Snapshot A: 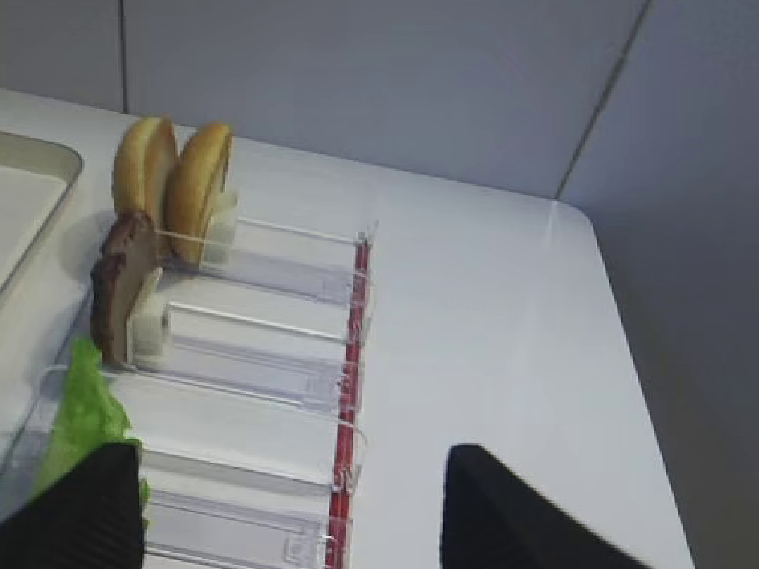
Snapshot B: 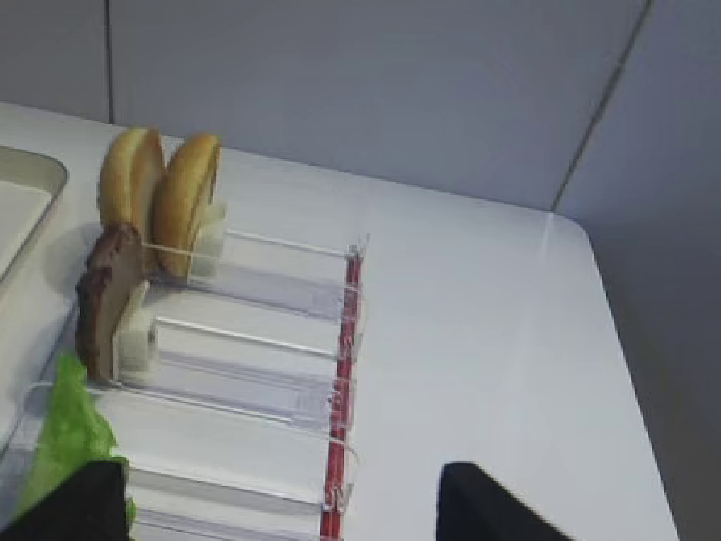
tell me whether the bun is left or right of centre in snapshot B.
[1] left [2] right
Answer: 1
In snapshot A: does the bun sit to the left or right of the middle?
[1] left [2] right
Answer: 1
